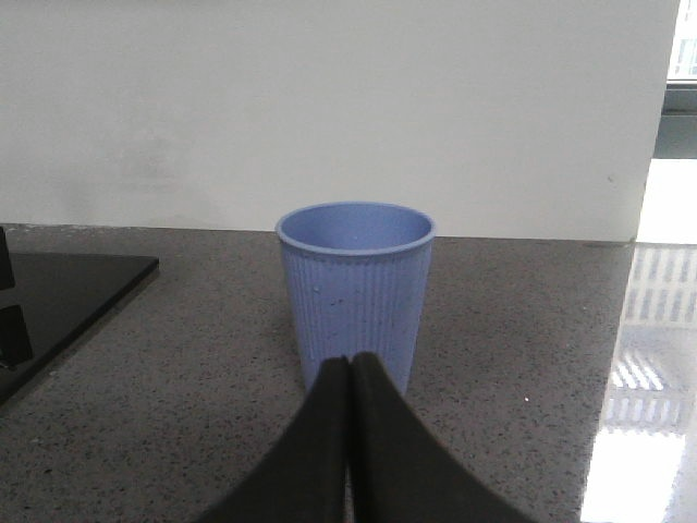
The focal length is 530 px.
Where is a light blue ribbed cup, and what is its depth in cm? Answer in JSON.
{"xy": [356, 256], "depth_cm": 23.0}
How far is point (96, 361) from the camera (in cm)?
34.6
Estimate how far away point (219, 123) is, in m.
0.546
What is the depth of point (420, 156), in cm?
53.4
